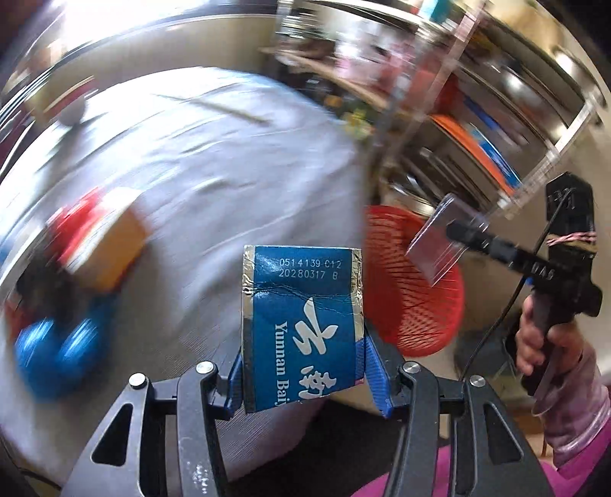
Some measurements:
Question: How far off is the grey-clothed round table near [229, 153] from whoever took this picture? Give it in mm. Format: JSON
Answer: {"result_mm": 286}

